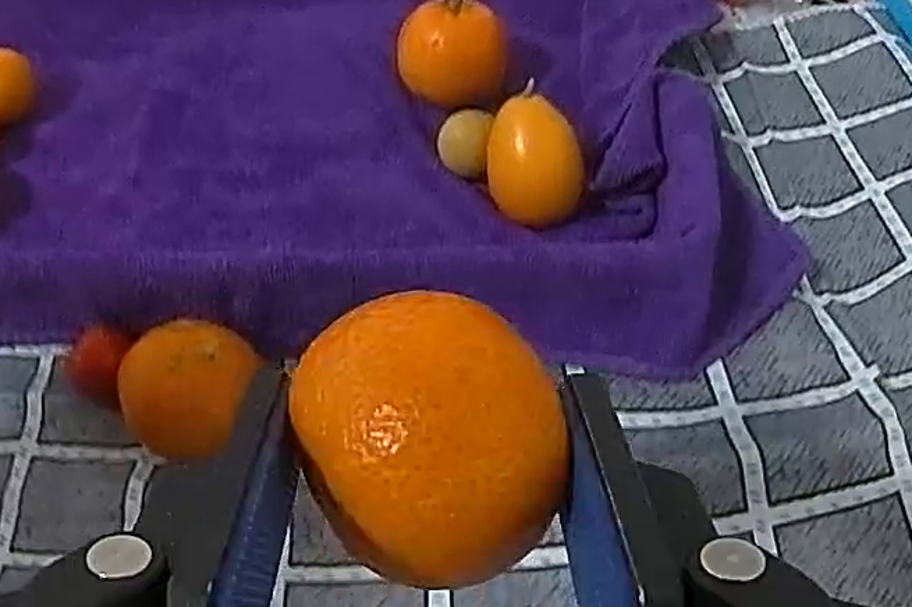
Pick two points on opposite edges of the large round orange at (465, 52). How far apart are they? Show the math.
Real span ≈ 4.1 cm
Endpoints: (397, 52), (507, 52)
Span in pixels = 507 − 397 = 110 px
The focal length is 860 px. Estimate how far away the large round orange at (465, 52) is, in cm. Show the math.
Depth = focal length × real span / span in pixels = 860 × 4.1 / 110 = 32.1 cm
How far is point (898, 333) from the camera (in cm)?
23.7
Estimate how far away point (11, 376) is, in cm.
25.5
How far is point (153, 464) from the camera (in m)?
0.231
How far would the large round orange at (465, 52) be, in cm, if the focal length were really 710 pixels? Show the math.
Depth = focal length × real span / span in pixels = 710 × 4.1 / 110 = 26.5 cm
